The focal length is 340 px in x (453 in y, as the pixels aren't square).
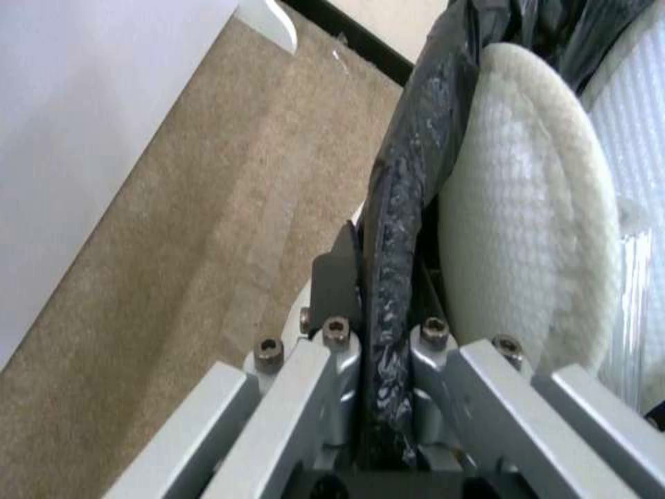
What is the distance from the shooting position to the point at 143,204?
0.500 metres

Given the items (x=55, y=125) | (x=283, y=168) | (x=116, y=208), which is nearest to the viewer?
(x=55, y=125)

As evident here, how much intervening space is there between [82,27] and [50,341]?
0.899ft

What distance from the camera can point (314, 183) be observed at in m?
0.631

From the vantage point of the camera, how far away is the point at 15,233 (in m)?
0.320

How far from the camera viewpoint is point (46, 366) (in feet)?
1.295

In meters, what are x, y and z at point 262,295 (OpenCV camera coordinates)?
(-0.103, 0.053, 0.519)

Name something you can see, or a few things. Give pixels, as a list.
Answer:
- black bag (402, 201)

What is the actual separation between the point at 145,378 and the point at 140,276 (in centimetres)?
10.4

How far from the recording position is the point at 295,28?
0.758 metres

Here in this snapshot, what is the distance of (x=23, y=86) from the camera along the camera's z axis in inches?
10.80

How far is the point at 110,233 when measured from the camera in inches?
18.48

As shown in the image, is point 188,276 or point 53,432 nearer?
point 53,432

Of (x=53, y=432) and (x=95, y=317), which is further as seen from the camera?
(x=95, y=317)

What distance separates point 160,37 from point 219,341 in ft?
1.043

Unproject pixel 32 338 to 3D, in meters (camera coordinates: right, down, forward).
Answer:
(-0.351, 0.079, 0.399)

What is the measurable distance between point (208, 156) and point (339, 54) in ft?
1.245

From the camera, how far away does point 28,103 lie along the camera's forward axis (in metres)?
0.284
